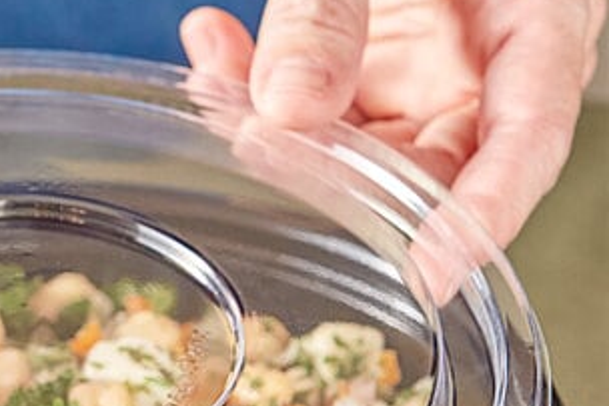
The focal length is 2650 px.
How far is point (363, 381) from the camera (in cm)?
49.1
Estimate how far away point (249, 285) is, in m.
0.50
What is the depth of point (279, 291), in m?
0.50
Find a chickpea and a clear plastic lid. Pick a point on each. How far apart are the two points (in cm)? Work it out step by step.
Chickpea: pixel (69, 297), depth: about 50.6 cm
Clear plastic lid: pixel (21, 381), depth: about 48.6 cm
Offset in the image plane: about 1.9 cm
Depth offset = 50.6 - 48.6 = 2.0 cm
Distance = sqrt(offset in the image plane^2 + depth offset^2) = sqrt(1.9^2 + 2.0^2) = 2.8 cm
